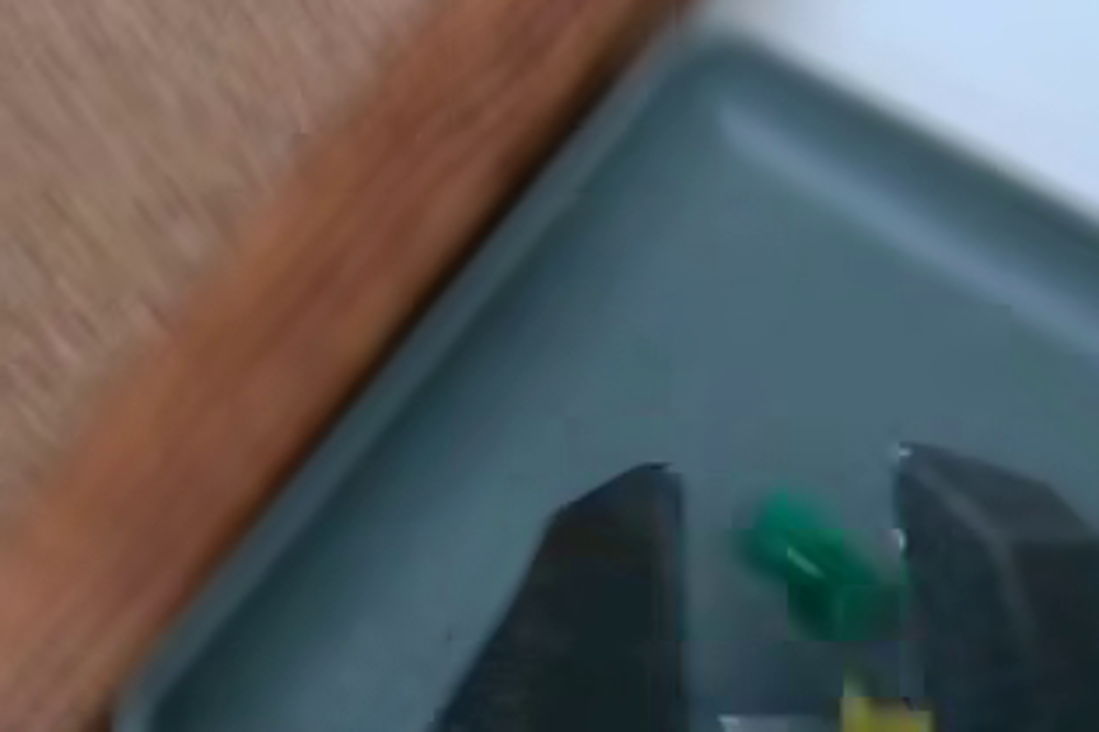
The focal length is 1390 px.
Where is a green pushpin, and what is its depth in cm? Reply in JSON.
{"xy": [834, 586], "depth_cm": 12.4}
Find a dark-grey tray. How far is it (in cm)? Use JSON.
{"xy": [757, 288], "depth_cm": 13.8}
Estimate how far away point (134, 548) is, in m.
0.116
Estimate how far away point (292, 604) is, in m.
0.119
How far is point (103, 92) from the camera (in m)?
0.138
